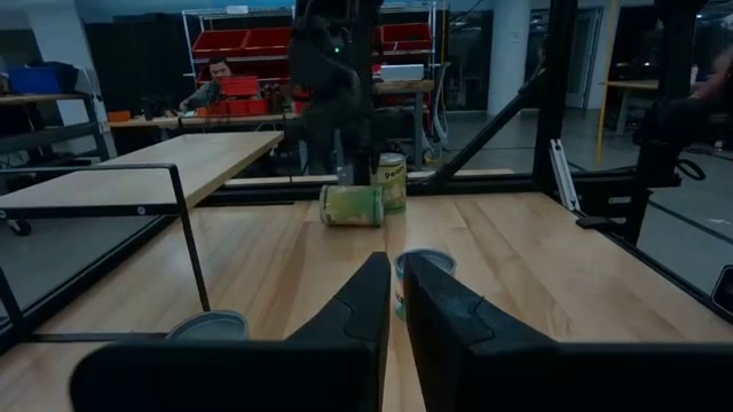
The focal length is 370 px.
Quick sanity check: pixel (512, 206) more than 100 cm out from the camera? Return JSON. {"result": false}
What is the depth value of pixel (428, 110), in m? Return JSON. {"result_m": 3.412}
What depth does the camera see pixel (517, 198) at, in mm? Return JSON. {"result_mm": 735}
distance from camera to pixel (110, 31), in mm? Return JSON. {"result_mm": 3941}
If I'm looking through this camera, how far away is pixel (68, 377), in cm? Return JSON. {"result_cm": 33.6}
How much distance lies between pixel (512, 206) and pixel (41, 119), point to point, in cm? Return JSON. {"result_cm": 411.9}
